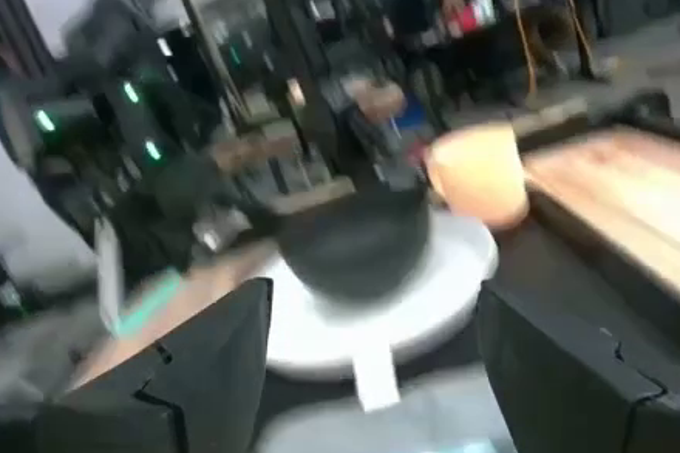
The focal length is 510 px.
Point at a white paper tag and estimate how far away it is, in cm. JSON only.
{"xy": [376, 379], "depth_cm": 34.3}
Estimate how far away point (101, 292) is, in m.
0.683
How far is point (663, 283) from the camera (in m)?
0.345
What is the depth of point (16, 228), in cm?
304.8
